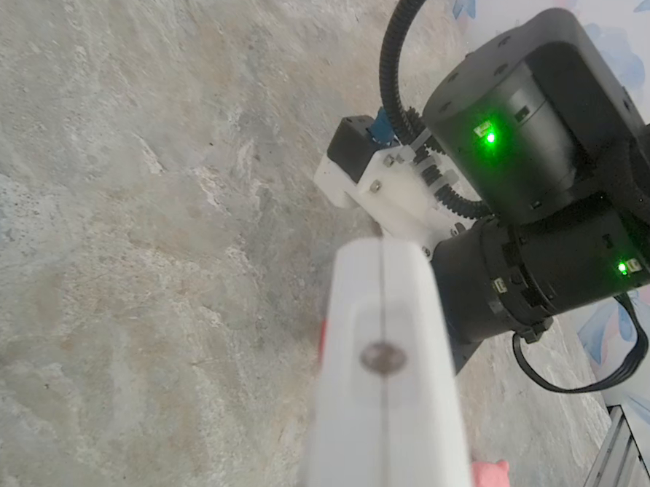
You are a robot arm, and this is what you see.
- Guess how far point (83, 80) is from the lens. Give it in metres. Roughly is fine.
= 0.28
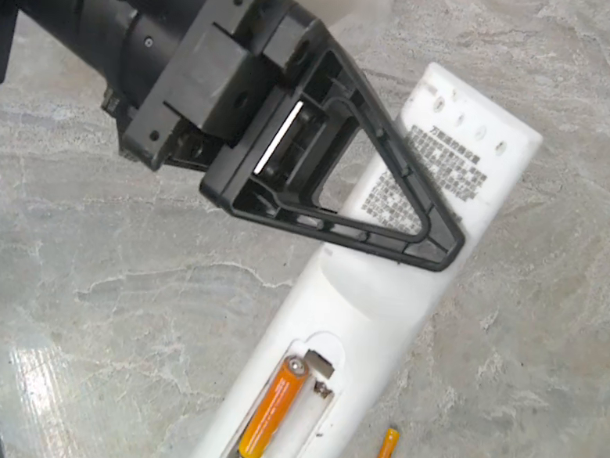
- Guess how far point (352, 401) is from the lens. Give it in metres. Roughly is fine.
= 0.19
